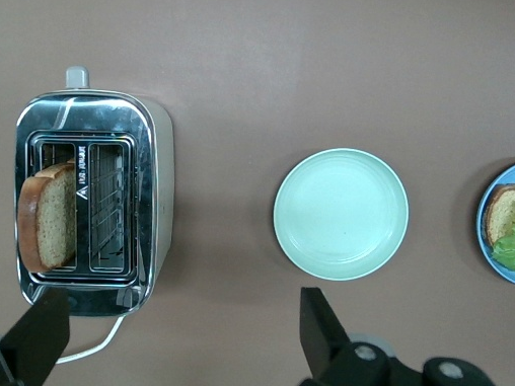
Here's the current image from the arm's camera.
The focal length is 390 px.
A hand reaching in from which edge of the photo is less likely to knock the toaster, right or left?
right
Treated as a south-up map, would the toaster lie to the north of the toast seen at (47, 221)?
no
Is the toast inside a full-height crop that spans from the image's right edge to the gripper?
no
If pixel rows were numbered from the bottom of the photo upward, which of the toast or the toaster would sit on a lower-numbered row?
the toast
